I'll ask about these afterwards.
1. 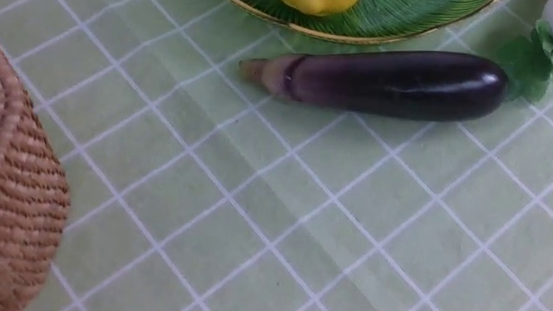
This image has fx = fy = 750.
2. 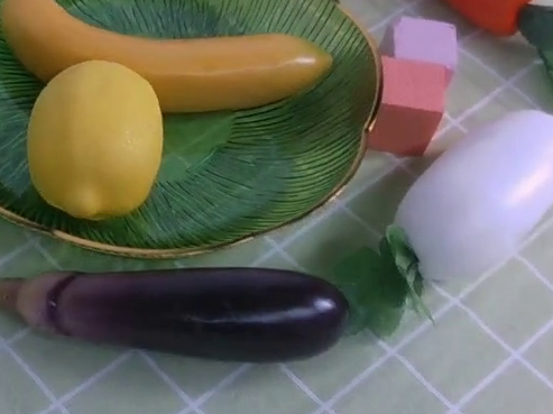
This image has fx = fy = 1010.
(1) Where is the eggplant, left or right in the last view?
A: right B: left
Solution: B: left
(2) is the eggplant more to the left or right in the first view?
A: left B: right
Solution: B: right
